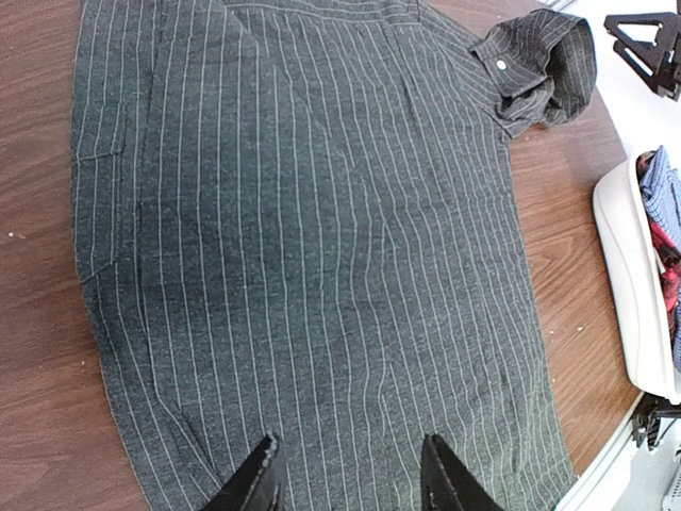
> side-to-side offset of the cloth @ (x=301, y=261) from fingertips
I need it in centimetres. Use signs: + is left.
+3.1
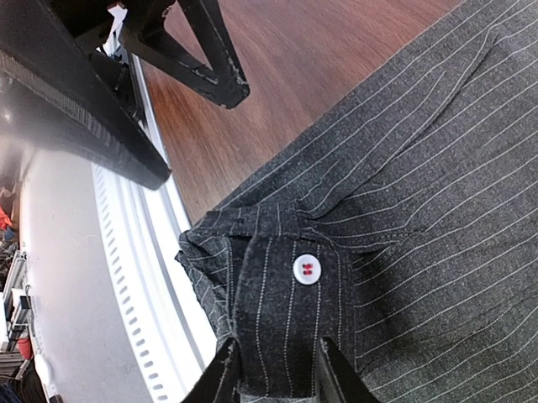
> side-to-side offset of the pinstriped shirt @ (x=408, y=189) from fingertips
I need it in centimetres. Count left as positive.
-6.7
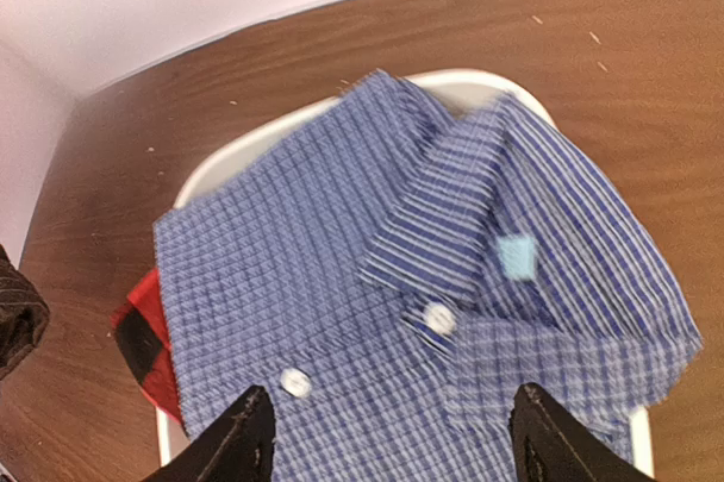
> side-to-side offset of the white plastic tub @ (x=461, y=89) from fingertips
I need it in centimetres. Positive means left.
-4.4
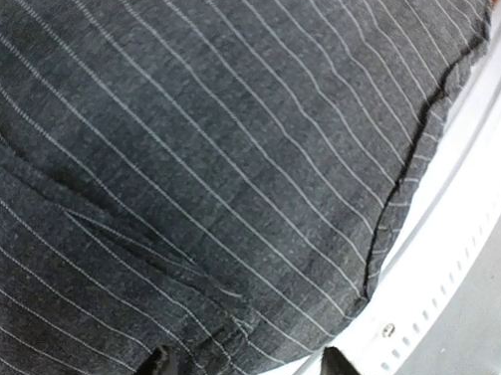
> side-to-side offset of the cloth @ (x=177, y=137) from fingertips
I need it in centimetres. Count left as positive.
+2.3
